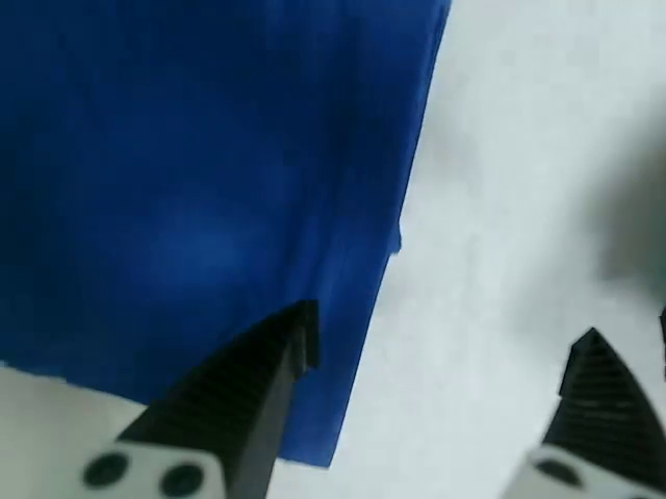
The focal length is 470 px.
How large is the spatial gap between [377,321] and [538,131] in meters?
0.085

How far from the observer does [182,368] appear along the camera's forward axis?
7.16 inches

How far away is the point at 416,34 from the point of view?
136 millimetres

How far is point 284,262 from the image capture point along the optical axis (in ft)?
0.539

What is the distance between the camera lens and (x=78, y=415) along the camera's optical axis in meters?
0.196

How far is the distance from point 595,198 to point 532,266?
0.030 meters

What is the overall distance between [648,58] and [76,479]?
173 mm

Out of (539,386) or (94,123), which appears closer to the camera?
(94,123)

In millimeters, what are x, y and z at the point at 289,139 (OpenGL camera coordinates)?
(-17, 35, -149)

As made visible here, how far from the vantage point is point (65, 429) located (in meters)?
0.199

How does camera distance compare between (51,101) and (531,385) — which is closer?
(51,101)

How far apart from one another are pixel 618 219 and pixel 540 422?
8.7 cm

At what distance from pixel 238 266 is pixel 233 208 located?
0.022 meters

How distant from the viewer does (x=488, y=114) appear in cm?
14.6

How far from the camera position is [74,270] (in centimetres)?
16.8

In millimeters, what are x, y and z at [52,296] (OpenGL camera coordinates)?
(-106, -17, -172)

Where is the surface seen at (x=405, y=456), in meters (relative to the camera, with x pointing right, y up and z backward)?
(0.026, -0.088, -0.200)

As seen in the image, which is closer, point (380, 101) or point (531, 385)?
point (380, 101)

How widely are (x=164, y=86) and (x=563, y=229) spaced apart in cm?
13.6

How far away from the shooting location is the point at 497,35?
138mm

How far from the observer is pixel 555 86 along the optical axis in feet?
0.467
